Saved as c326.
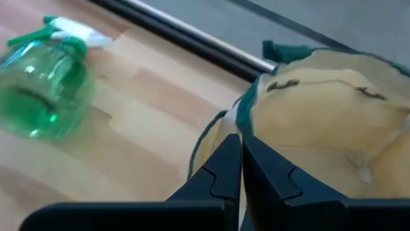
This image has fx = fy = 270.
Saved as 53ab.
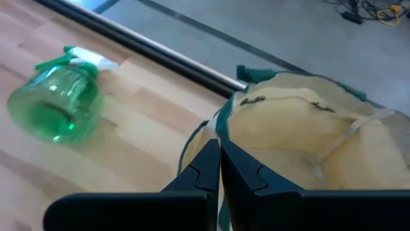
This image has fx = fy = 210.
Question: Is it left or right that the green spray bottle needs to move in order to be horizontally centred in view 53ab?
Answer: right

